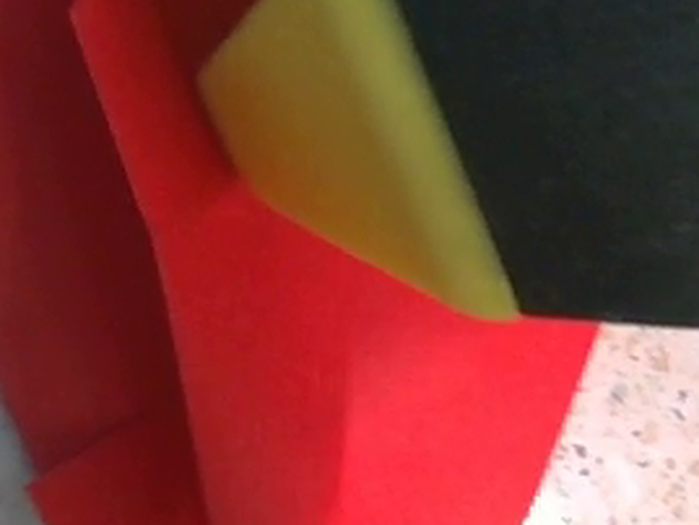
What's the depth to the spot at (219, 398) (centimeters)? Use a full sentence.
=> The spot at (219, 398) sits 12.6 centimeters from the camera.
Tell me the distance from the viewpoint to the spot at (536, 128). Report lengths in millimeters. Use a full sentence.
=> The estimated depth of the spot at (536, 128) from the camera is 77 millimeters.
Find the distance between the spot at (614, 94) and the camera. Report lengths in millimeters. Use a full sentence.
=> The z-distance from the camera to the spot at (614, 94) is 73 millimeters.
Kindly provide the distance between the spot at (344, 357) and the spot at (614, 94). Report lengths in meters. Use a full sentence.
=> From the spot at (344, 357) to the spot at (614, 94) it is 0.070 meters.
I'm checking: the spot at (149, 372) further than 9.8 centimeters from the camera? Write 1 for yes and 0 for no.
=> 1
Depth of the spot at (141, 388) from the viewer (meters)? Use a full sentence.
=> The range from the camera to the spot at (141, 388) is 0.124 meters.
